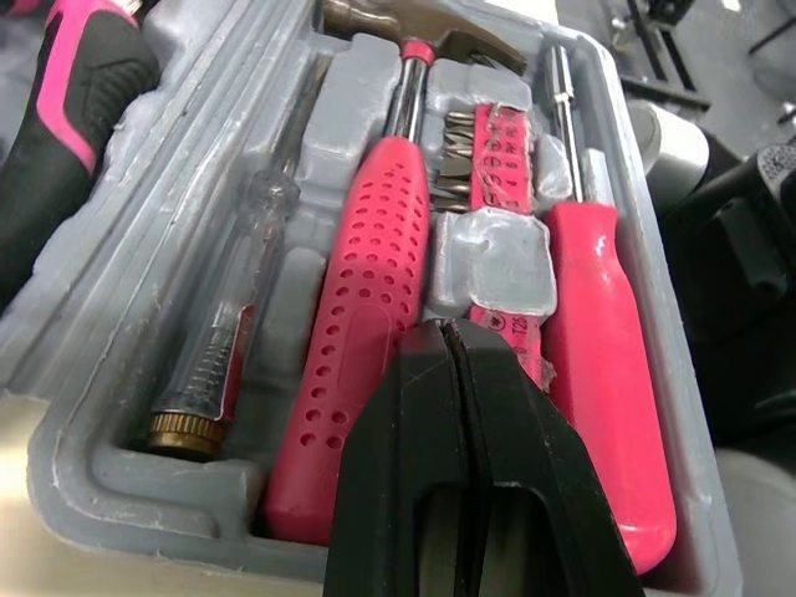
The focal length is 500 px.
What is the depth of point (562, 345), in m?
0.109
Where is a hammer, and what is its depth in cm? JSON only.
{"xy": [368, 305], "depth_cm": 9.9}
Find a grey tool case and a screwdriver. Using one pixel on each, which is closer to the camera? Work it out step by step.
Grey tool case: at (92, 332), depth ~ 8.4 cm
Screwdriver: at (592, 341), depth ~ 10.5 cm
Depths: 8.4 < 10.5
Closer: grey tool case
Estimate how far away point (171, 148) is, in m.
0.113
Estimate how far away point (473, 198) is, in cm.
12.9
